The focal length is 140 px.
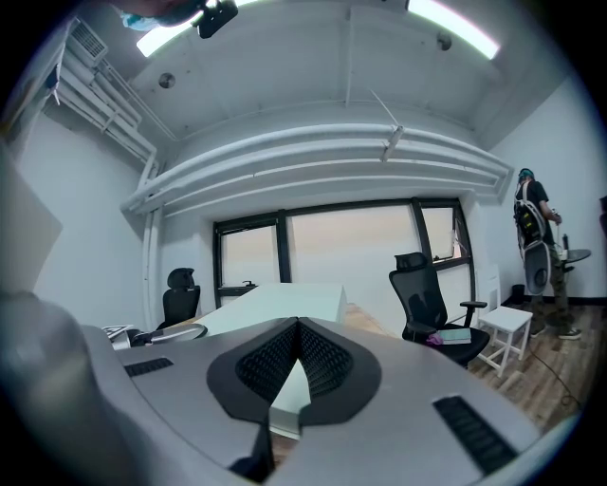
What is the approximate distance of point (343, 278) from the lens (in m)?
1.417

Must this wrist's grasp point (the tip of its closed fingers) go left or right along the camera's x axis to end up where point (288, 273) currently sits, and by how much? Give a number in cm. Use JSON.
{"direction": "left", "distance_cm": 12.5}

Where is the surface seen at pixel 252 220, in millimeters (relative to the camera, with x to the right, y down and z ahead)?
(-559, -274, 1570)

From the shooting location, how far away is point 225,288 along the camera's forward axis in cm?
148.7

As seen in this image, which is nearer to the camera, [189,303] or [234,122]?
[189,303]

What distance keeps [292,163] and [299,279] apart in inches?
43.30

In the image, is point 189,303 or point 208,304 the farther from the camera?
point 208,304

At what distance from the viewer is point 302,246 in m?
1.523

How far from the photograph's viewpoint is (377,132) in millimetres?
803

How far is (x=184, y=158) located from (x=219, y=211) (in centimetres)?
124.6

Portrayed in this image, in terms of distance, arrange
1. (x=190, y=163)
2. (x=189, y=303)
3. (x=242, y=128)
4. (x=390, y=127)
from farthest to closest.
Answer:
(x=242, y=128) → (x=189, y=303) → (x=190, y=163) → (x=390, y=127)

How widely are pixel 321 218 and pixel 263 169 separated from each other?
2.550ft

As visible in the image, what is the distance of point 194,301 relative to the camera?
3.573ft

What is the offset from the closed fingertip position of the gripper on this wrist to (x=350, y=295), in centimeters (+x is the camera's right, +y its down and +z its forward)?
(50.0, 46.5, 127.4)

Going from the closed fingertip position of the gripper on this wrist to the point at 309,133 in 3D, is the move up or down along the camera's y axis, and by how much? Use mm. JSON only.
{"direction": "up", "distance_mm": 807}

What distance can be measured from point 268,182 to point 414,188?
5.007 feet

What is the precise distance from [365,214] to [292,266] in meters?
0.991

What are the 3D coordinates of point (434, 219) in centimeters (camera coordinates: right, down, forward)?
(167.1, -31.7, 141.7)

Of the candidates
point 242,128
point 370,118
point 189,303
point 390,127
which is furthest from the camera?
point 242,128

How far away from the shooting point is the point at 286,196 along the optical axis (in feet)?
4.327

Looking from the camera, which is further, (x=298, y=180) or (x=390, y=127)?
(x=298, y=180)

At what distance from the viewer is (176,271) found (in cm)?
92.1

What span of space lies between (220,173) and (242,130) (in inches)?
38.56

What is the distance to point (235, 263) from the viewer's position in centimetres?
154.9

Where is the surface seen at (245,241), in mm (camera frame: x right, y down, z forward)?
(-647, -37, 1572)

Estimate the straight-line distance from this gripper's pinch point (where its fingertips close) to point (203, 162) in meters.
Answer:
1.309

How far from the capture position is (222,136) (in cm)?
153.1
